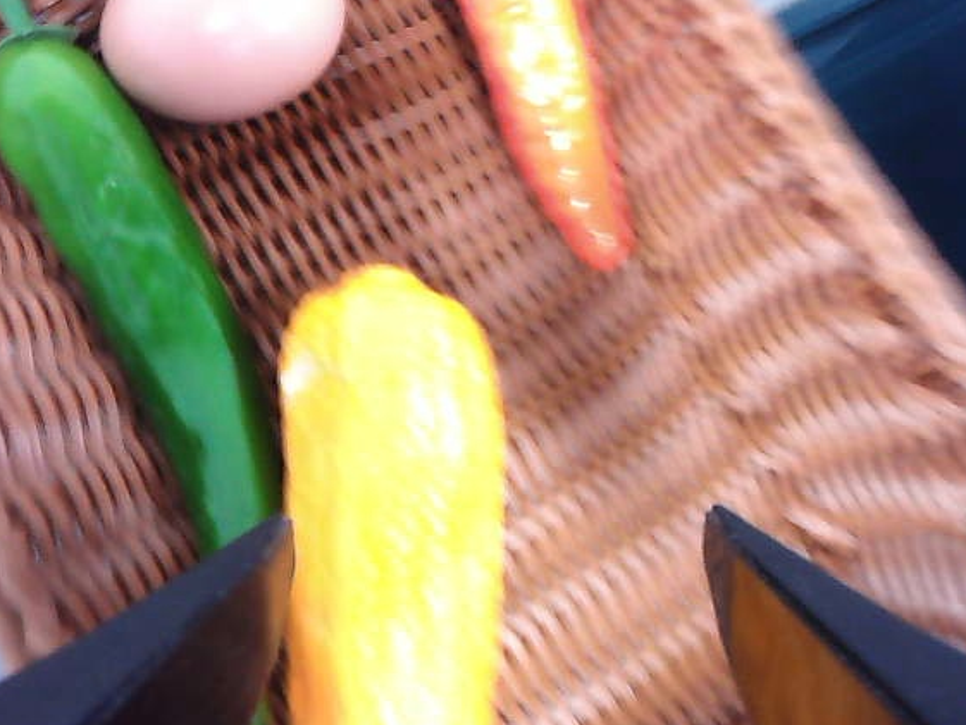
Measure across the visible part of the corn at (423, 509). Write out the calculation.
Real span ≈ 4.7 cm
Edge pixels: (286, 509), (503, 509)
Span in pixels = 503 − 286 = 217 px
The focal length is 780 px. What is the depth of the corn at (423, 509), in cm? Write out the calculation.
Depth = focal length × real span / span in pixels = 780 × 4.7 / 217 = 16.9 cm
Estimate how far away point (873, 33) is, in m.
0.243
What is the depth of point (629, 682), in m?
0.203
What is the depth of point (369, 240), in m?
0.221
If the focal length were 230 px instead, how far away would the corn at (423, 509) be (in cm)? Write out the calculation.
Depth = focal length × real span / span in pixels = 230 × 4.7 / 217 = 5.0 cm
